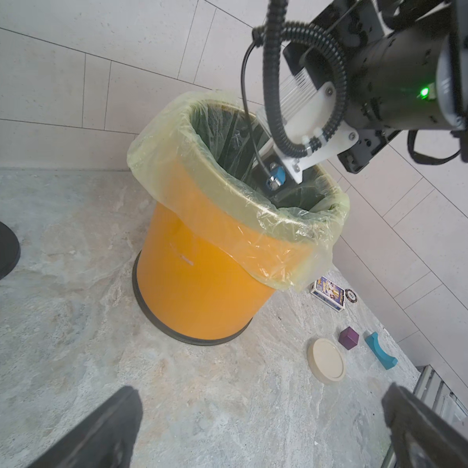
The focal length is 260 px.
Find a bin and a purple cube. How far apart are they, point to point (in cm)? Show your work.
Bin: pixel (232, 246), depth ≈ 27.7 cm
Purple cube: pixel (349, 337), depth ≈ 56.2 cm
Gap across the image ≈ 28.4 cm
Depth gap = 56.2 - 27.7 = 28.5 cm
Distance = √(gap across the image² + depth gap²) = √(28.4² + 28.5²) = 40.2 cm
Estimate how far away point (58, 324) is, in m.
0.334
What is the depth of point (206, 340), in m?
0.410
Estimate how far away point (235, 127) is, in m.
0.389
